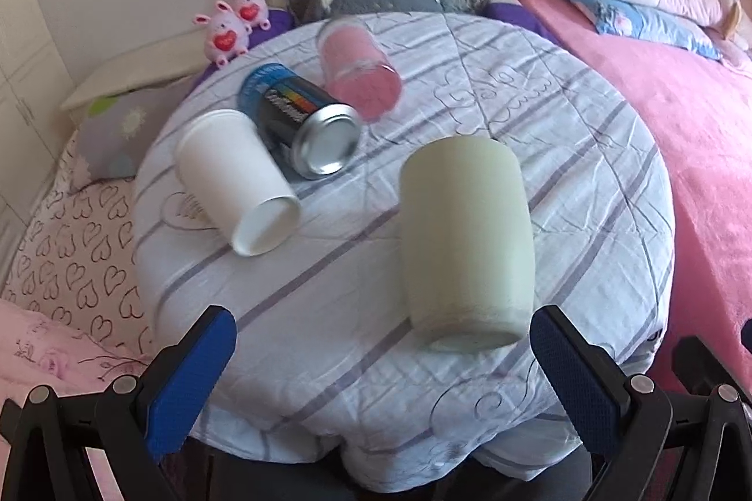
In the real world, how wide is the dark drink can? -> 2.3 inches.
What is the true 3D distance from the pink tumbler @ [360, 77] to the dark drink can @ [316, 132]? -> 3.2 inches.
Need depth of the pink tumbler from the camera. -> 11.6 inches.
